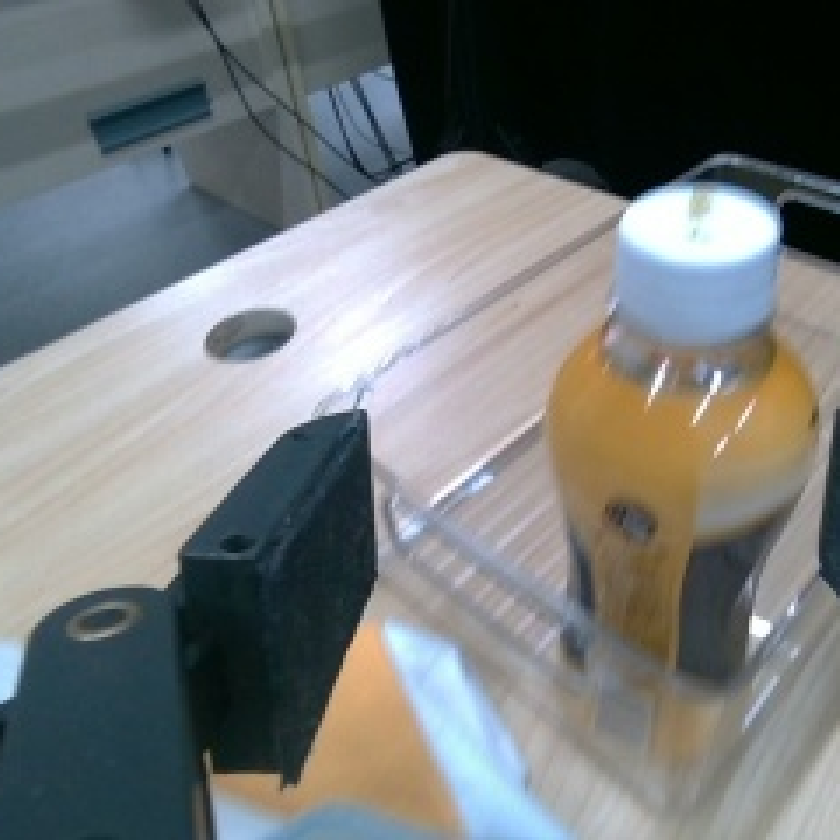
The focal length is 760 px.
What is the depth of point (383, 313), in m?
0.428
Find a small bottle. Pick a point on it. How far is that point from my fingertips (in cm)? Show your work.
Where the fingertips would meet: at (587, 470), depth ~ 11.4 cm
Small bottle: at (684, 418), depth ~ 14.5 cm
Forward = object depth - fingertip depth = 14.5 - 11.4 = 3.1 cm
Right of the fingertips ~ 2.1 cm
Down from the fingertips ~ -0.8 cm
Total distance = sqrt(forward**2 + right**2 + down**2) = sqrt(3.1**2 + 2.1**2 + (-0.8)**2) = 3.8 cm
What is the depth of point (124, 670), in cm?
5.8
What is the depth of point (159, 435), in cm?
36.2
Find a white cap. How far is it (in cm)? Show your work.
Location: (698, 229)
Edges: (617, 264), (775, 264)
Span in the image = 775 - 617 = 158 px
True span ~ 2.8 cm
Distance from the camera = focal length * true span / span in the image = 760 * 2.8 / 158 = 13.5 cm
